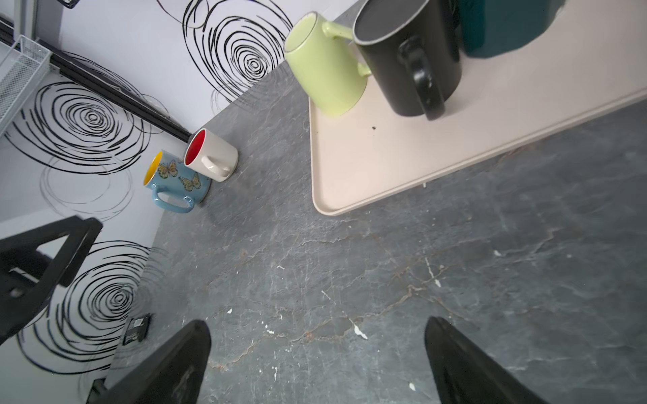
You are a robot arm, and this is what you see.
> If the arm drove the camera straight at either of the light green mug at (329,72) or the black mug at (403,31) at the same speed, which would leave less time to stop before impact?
the black mug
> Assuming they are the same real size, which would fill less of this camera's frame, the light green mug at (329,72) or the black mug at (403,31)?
the light green mug
